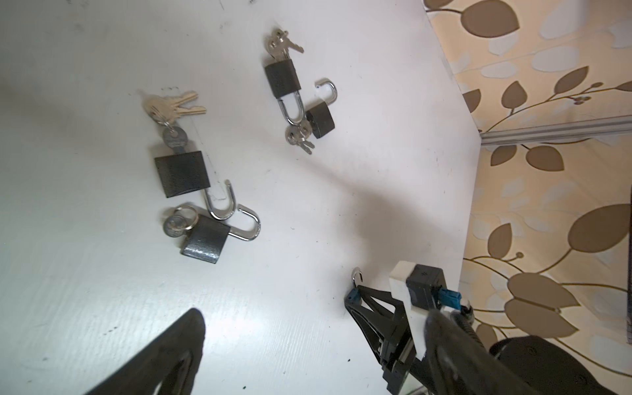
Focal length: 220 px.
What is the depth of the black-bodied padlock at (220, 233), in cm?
18.4
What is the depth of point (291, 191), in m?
0.246
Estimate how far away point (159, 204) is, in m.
0.167
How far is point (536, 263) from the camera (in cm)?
62.5
